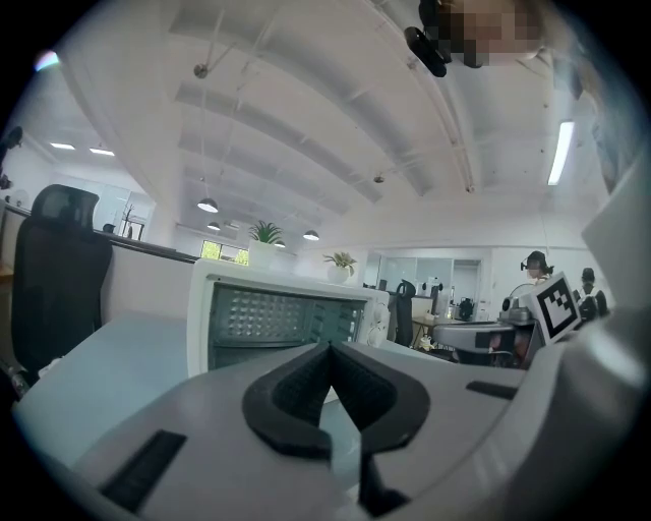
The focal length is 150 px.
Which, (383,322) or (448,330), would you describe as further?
(383,322)

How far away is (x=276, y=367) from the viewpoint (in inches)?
2.67

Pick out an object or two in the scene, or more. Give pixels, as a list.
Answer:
- oven (274, 320)

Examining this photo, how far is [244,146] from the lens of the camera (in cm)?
260.5

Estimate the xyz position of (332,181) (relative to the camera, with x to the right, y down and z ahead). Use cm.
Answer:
(11.6, -210.3, 365.7)

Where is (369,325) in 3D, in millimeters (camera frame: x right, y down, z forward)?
(101, 148, 349)

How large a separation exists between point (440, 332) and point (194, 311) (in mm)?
319

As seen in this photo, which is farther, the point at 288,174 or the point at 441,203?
the point at 288,174

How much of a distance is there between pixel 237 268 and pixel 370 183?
4.050 metres

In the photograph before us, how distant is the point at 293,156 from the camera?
2.962 metres

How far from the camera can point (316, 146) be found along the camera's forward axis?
106.21 inches

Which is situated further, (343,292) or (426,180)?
(426,180)

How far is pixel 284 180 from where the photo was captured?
3.682 m

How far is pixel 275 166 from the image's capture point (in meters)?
3.231

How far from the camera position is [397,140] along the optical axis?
2.161m

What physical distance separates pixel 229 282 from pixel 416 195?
4.317 metres

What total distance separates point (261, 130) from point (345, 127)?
161.4 cm

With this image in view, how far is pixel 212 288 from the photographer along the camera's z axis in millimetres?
174
